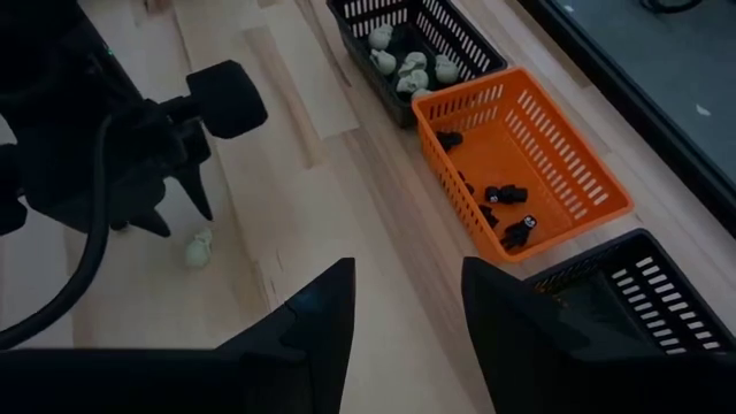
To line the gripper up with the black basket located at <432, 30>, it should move 5.6 cm right and 9.6 cm up.
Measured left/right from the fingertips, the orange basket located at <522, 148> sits 13.2 cm right.
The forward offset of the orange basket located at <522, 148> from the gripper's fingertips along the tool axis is 25.4 cm.
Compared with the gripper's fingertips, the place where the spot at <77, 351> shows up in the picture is lower.
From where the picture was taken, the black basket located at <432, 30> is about 40.3 cm away.
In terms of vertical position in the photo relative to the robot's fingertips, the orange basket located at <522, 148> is further up.
